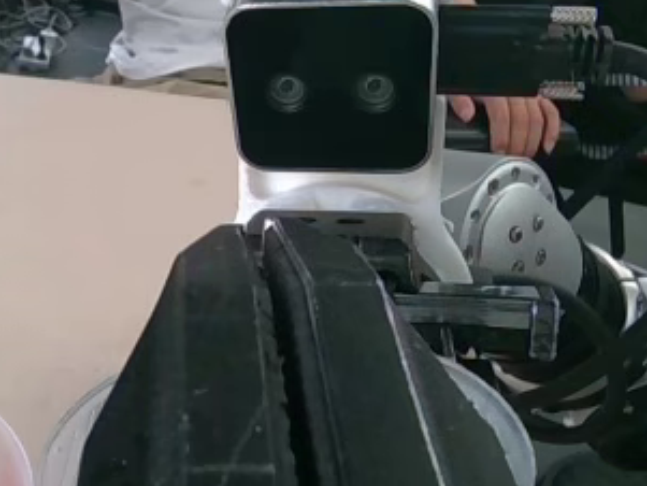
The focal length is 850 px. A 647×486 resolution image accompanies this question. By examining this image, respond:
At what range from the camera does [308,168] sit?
178mm

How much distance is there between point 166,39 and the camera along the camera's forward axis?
1105 mm

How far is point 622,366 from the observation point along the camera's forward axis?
25.3 centimetres

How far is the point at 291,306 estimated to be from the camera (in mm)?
75

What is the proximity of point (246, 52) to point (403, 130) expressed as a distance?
3.4 cm

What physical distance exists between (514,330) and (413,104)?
0.159ft

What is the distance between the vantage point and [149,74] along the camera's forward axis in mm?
1105

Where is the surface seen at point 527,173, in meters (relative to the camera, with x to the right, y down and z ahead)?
(0.064, -0.023, 0.285)

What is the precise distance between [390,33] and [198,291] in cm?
9.7

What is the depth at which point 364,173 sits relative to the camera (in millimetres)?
178

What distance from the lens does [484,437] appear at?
6.7 cm

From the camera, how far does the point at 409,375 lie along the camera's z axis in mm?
68

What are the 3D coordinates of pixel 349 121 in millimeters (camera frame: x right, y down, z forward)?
(5, -24, 170)

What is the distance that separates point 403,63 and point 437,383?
4.04 inches

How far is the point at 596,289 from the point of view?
0.310m

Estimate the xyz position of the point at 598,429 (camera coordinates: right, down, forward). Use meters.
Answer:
(0.086, 0.059, 0.289)
